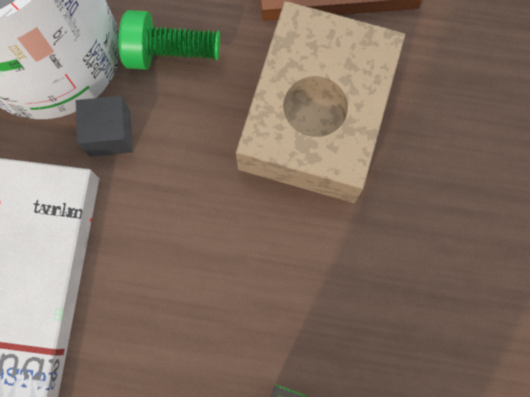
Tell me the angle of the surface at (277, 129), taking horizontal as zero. approx. 0°
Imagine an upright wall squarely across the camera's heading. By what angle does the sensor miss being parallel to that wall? approx. 77°
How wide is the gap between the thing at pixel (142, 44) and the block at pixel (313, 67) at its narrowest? approx. 20 millimeters
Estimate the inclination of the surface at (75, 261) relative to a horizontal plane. approx. 89°
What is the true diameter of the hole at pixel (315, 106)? approx. 24 millimeters
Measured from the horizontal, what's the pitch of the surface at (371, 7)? approx. 90°
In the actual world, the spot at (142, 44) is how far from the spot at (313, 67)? approx. 67 millimeters
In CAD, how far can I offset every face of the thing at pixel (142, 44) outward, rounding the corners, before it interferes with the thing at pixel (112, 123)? approx. 15 millimeters
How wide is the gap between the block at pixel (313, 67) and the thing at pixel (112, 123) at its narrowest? approx. 43 millimeters
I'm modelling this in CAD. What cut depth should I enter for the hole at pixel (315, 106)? approx. 13 millimeters
